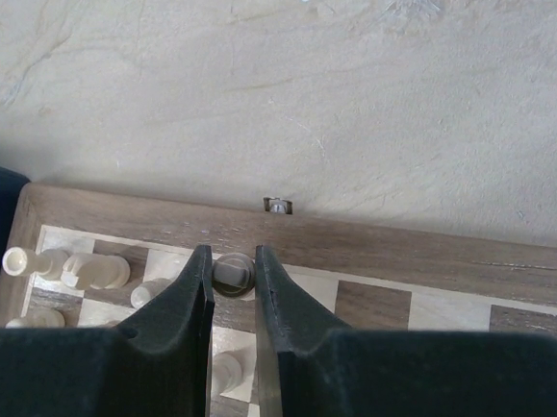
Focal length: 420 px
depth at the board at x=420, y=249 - 18 centimeters
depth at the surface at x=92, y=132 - 25 centimeters
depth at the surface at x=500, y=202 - 21 centimeters
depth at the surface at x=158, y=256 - 20 centimeters
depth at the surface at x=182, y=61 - 25 centimeters
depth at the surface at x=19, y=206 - 22 centimeters
